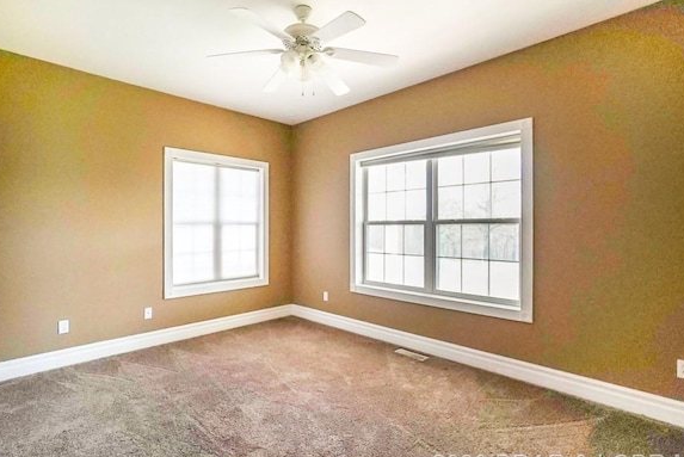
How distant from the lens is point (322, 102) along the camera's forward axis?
14.2ft

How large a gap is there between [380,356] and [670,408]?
2.24 meters

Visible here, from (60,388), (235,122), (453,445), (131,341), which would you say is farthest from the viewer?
(235,122)

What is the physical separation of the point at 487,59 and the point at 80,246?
427 centimetres

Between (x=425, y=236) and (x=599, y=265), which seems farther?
(x=425, y=236)

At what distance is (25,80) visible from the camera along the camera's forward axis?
10.7 ft

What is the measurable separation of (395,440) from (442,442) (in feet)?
0.94

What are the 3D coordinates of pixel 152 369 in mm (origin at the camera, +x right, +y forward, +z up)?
(-1747, 3346, -1301)

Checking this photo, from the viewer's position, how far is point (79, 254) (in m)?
3.56

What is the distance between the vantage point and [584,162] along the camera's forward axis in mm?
2642

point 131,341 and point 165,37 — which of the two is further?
point 131,341

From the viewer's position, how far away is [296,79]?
3562 millimetres

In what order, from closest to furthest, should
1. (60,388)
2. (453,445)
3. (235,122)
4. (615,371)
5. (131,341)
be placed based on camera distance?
(453,445) → (615,371) → (60,388) → (131,341) → (235,122)

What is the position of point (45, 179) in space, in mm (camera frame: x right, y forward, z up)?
(-2723, 3374, 452)

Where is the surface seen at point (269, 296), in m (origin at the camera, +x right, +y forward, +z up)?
(-1.03, 5.10, -0.97)

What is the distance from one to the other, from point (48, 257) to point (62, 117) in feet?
4.34

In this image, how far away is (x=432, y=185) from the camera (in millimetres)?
3780

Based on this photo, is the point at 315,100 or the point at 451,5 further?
the point at 315,100

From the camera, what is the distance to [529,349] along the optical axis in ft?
9.64

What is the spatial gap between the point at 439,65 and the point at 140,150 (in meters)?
3.26

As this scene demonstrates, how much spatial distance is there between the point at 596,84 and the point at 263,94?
325cm

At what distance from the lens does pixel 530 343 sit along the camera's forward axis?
9.62ft

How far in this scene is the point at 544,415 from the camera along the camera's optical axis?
2395 mm
